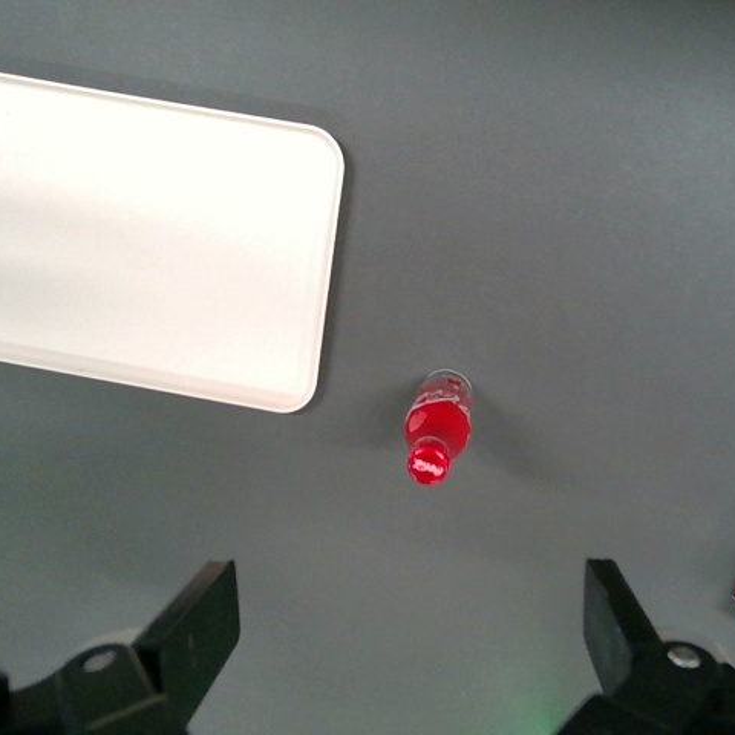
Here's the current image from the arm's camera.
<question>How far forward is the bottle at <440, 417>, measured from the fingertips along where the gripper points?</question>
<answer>0.294 m forward.</answer>
